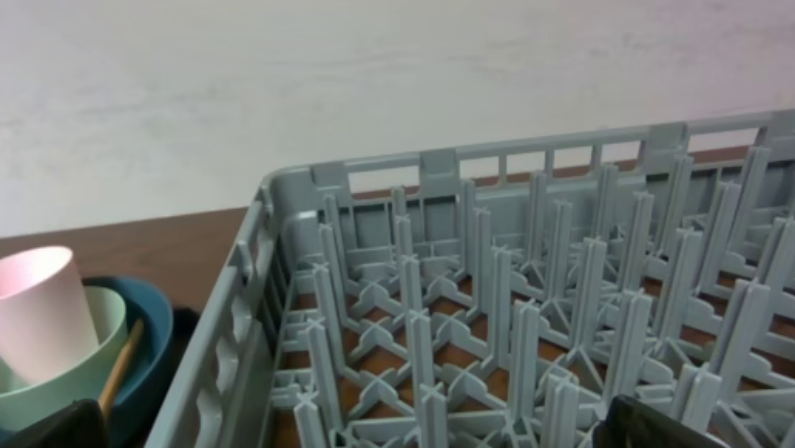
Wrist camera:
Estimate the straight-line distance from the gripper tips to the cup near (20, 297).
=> About 0.297 meters.
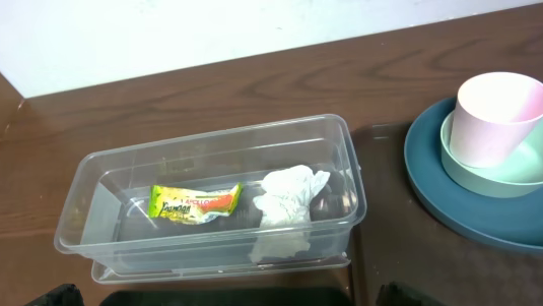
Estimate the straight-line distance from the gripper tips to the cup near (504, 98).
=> About 0.396 meters.
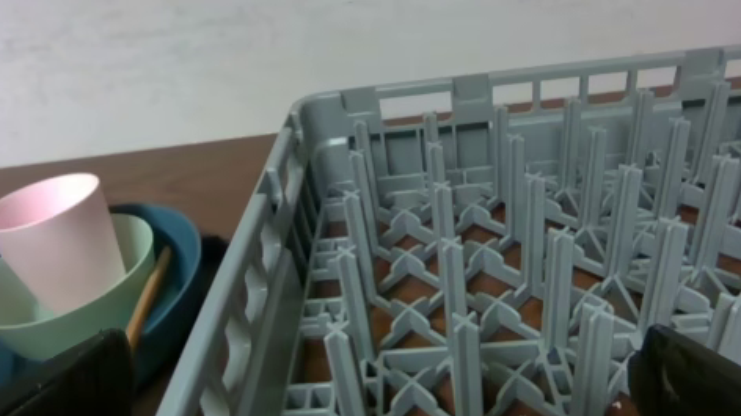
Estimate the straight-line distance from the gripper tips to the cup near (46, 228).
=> About 0.298 meters.
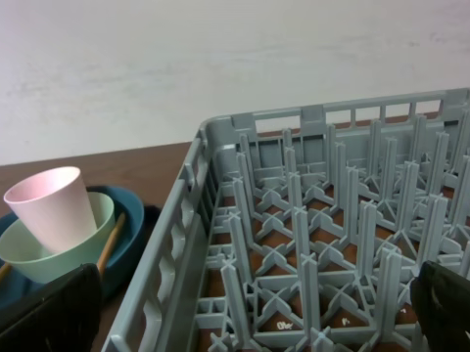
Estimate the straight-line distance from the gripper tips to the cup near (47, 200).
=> About 0.298 meters.
